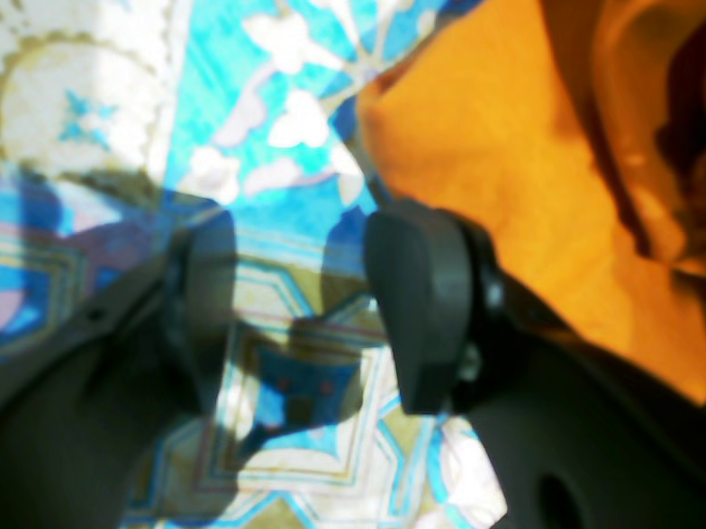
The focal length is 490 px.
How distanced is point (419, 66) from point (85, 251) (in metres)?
0.085

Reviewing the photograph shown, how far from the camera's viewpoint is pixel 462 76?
0.116 metres

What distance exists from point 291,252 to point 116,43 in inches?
2.35

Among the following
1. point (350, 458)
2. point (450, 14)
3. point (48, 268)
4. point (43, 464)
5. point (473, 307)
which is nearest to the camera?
point (43, 464)

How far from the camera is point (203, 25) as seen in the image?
0.343 ft

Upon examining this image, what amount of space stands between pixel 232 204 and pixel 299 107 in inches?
1.11

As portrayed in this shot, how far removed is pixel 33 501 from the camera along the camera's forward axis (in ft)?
0.191

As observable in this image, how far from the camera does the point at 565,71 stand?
133 mm

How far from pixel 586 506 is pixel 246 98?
101 millimetres

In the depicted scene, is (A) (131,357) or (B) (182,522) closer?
(A) (131,357)

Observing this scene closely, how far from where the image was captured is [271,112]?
11.5cm

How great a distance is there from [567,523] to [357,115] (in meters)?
0.089

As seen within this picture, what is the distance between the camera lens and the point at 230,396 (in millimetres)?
127

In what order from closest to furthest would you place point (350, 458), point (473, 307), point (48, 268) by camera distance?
point (473, 307) → point (48, 268) → point (350, 458)

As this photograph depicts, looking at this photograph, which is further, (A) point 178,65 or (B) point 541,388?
(A) point 178,65

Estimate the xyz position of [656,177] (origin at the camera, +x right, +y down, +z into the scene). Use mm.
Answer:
(88, -25, 148)

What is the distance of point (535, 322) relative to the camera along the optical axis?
3.16 inches

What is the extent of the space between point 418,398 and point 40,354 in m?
0.061

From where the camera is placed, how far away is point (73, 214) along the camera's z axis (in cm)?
10.3

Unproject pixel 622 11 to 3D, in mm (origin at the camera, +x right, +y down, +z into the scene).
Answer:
(68, -64, 127)

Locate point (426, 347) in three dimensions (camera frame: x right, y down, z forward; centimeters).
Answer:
(1.2, 1.4, 8.2)

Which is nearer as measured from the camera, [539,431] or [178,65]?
[539,431]

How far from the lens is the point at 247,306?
0.405ft
